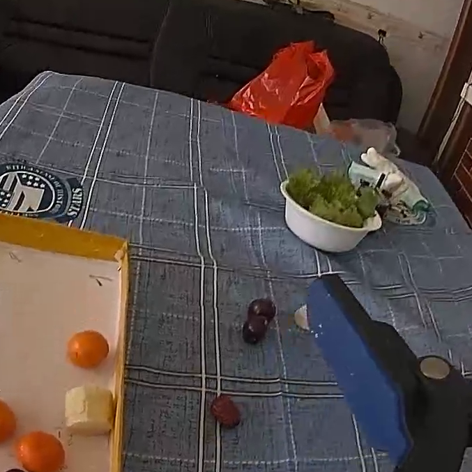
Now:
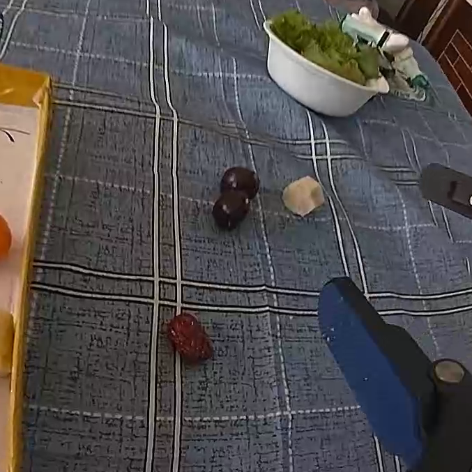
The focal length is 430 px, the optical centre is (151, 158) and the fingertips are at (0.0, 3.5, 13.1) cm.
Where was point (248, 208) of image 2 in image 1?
[267, 327]
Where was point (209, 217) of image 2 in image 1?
[239, 335]
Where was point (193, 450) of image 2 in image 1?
out of view
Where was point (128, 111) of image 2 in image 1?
[181, 262]
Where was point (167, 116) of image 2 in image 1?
[209, 264]
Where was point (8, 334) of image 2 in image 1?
[111, 404]
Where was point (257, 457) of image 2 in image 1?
out of view
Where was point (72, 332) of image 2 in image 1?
[148, 408]
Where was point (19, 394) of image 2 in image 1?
[121, 437]
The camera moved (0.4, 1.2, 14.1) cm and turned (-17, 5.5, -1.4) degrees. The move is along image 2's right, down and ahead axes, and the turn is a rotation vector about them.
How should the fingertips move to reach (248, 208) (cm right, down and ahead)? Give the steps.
Match in image 1: (267, 327)
Lens distortion: too large to triangulate
Depth by eye ≈ 29.2 cm
Right of the camera ≈ 6.7 cm
Down from the camera ≈ 3.5 cm
From the fingertips = (right, down, depth) - fingertips = (6.7, 3.5, 29.2) - (0.0, 3.5, 13.1) = (6.7, 0.0, 16.1) cm
Between the fingers? no
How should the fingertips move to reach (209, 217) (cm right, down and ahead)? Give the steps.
Match in image 1: (239, 335)
Lens distortion: too large to triangulate
Depth by eye ≈ 30.4 cm
Right of the camera = (x - centre x) · depth / focal length = (209 - 151) · 30.4 / 430 = 4.1 cm
Down from the camera = (y - centre y) · depth / focal length = (217 - 158) · 30.4 / 430 = 4.2 cm
From the fingertips = (right, down, depth) - fingertips = (4.1, 4.2, 30.4) - (0.0, 3.5, 13.1) = (4.1, 0.7, 17.3) cm
Between the fingers? no
